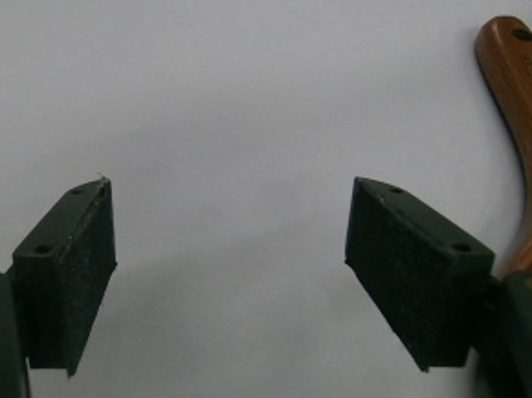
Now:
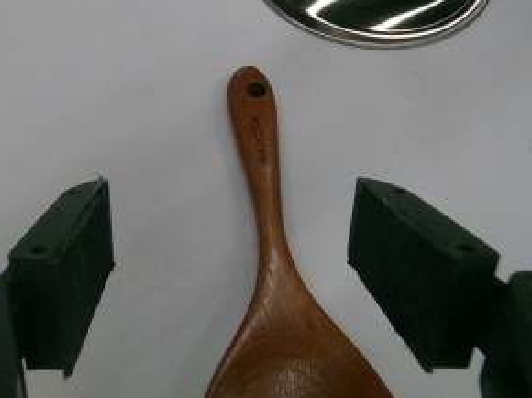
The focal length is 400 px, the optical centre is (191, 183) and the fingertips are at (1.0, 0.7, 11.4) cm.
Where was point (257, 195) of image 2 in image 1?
out of view
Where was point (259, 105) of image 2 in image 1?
[527, 47]
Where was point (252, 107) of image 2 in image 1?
[519, 47]
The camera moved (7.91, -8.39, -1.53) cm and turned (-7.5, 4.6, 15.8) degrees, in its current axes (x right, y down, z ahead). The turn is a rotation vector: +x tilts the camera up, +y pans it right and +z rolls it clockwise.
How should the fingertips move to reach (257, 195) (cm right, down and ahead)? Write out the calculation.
In image 1: out of view, so can't triangulate
Depth ≈ 17.7 cm
Right of the camera = (x - centre x) · depth / focal length = (257 - 191) · 17.7 / 400 = 2.9 cm
Down from the camera = (y - centre y) · depth / focal length = (195 - 183) · 17.7 / 400 = 0.5 cm
From the fingertips = (right, down, depth) - fingertips = (2.9, 0.5, 17.7) - (1.0, 0.7, 11.4) = (1.9, -0.2, 6.3) cm
Between the fingers? no
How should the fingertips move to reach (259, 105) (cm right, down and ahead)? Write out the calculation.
In image 1: (527, 47)
Lens distortion: small
Corrected for the turn = (527, 47) rotated by (7.5, -4.6, -15.8) degrees = (440, -89)
Shift in y = -89 - 105 = -194 px
Pixels from centre = -89 - 183 = -272 px
Depth = (focal length · move down - pixels from centre · move ahead) / shift = (400 · (-8.39) - (-272) · (-1.53)) / (-194) = (-3356 - 416.16) / (-194) = -3772.16 / (-194) = 19.4 cm
Right of the camera = (x - centre x) · depth / focal length = (259 - 191) · 19.4 / 400 = 3.3 cm
Down from the camera = (y - centre y) · depth / focal length = (105 - 183) · 19.4 / 400 = -3.8 cm
From the fingertips = (right, down, depth) - fingertips = (3.3, -3.8, 19.4) - (1.0, 0.7, 11.4) = (2.3, -4.5, 8.0) cm
Between the fingers? no
